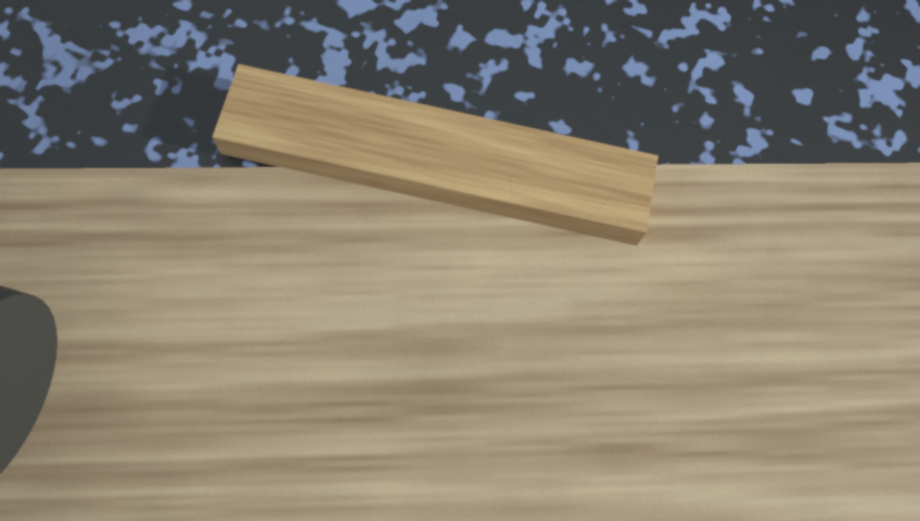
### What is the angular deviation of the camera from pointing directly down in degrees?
~19 degrees.

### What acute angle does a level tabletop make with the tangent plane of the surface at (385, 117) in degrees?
~0 degrees.

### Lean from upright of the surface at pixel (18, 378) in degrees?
~0 degrees.

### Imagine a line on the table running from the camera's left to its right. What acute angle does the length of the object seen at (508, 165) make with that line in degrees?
~12 degrees.

